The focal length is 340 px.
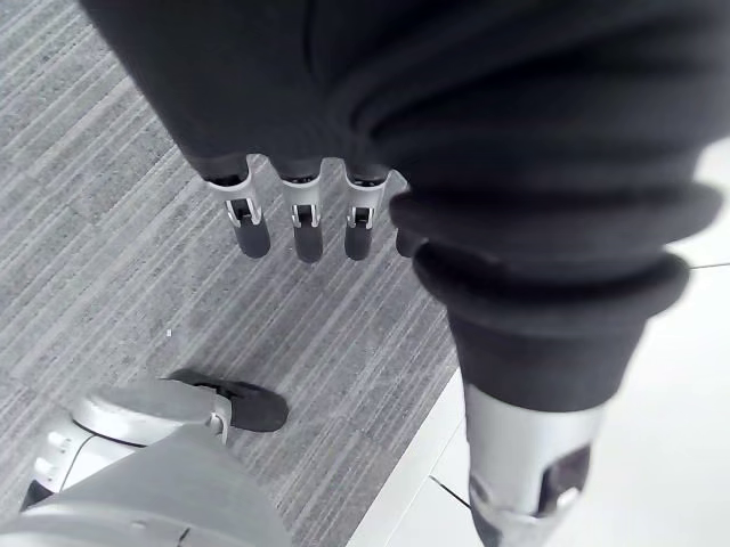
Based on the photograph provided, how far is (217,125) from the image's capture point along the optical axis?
0.078 meters

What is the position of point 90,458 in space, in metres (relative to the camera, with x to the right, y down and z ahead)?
(-0.172, 0.109, 0.204)

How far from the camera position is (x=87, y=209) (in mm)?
459

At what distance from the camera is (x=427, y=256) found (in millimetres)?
72

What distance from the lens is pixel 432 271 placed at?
70 mm

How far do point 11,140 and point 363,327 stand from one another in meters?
0.531

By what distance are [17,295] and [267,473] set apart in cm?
40.9

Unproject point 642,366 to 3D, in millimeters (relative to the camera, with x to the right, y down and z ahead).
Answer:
(331, 110, 431)

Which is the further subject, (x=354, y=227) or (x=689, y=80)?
(x=354, y=227)

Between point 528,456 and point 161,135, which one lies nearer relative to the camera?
point 528,456

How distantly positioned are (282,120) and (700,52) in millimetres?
68

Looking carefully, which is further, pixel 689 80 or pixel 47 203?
pixel 47 203

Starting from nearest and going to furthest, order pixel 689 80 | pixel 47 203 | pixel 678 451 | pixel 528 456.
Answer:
pixel 689 80 < pixel 528 456 < pixel 678 451 < pixel 47 203

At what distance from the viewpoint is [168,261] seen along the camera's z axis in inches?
18.80

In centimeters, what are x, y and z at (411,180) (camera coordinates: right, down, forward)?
(0.7, -2.0, 6.9)

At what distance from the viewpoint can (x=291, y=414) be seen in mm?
510

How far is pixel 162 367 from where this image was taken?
47.5cm

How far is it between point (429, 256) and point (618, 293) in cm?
3.3

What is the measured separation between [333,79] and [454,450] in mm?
518

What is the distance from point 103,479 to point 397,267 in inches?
17.57

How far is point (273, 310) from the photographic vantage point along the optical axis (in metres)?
0.505

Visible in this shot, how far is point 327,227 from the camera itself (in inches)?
20.61

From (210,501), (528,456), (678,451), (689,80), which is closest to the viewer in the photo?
(689,80)
